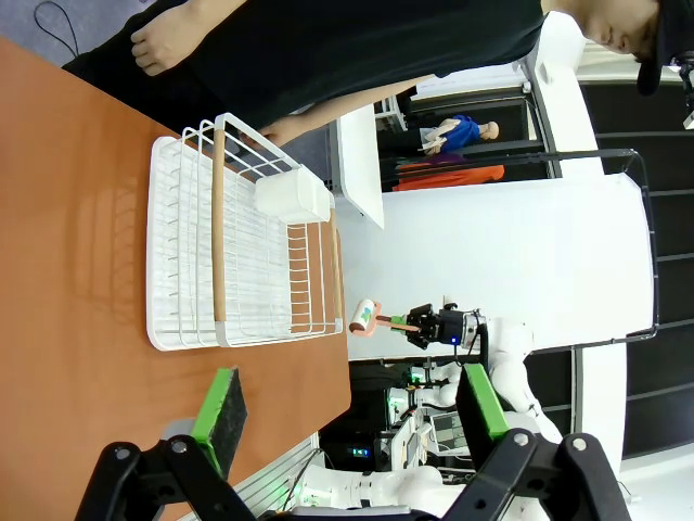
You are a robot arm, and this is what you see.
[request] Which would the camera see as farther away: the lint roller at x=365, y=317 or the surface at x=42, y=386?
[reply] The lint roller at x=365, y=317.
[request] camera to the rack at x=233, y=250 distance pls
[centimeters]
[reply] 69.0 centimeters.
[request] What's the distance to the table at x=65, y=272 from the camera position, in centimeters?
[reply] 35.4 centimeters.
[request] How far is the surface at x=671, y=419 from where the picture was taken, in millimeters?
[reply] 2869 millimeters.
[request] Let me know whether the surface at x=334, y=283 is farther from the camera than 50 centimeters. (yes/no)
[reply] Yes.
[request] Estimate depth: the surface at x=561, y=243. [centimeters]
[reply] 154.1 centimeters.
